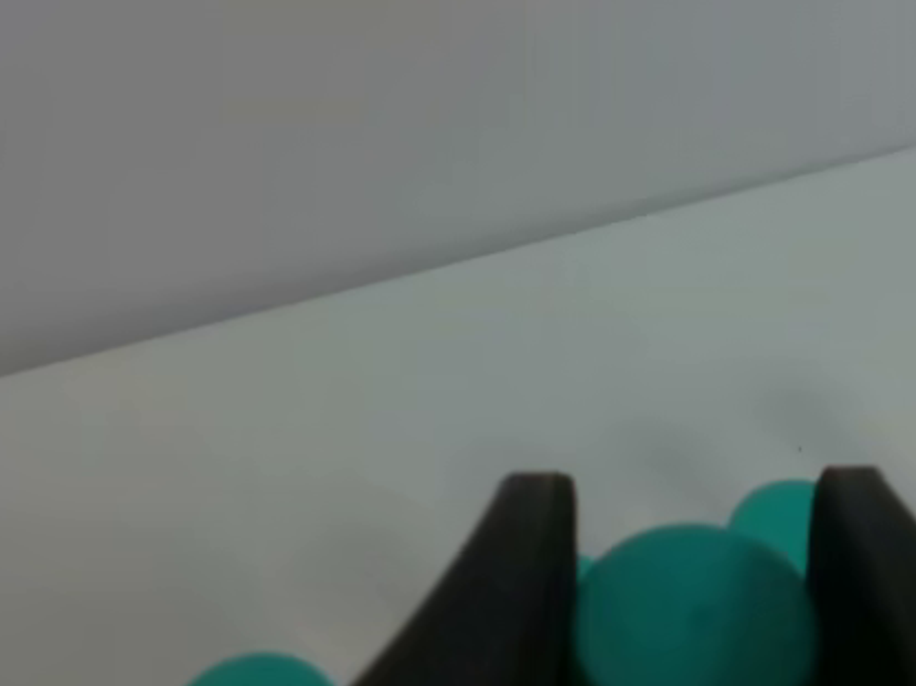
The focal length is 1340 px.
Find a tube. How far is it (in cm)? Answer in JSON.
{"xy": [691, 642], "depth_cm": 10.4}
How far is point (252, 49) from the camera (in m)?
0.348
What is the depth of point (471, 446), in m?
0.357
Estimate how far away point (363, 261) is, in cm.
40.9
